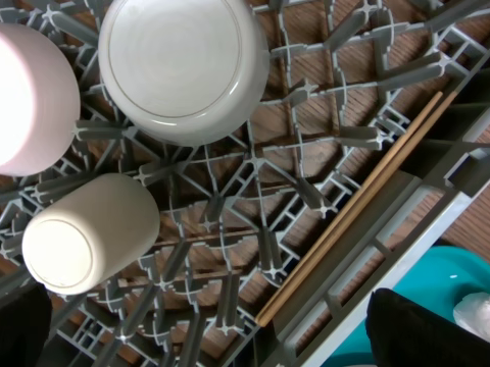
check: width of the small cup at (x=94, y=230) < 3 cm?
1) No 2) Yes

1

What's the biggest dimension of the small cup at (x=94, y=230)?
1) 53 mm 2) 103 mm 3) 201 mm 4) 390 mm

2

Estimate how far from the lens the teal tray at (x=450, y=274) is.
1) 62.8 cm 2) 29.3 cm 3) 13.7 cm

2

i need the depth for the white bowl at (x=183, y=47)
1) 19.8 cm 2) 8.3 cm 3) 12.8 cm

1

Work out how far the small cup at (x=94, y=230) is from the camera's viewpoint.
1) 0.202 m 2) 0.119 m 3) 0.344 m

1

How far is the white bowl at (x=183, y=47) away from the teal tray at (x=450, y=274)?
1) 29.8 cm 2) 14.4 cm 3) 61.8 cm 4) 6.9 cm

1

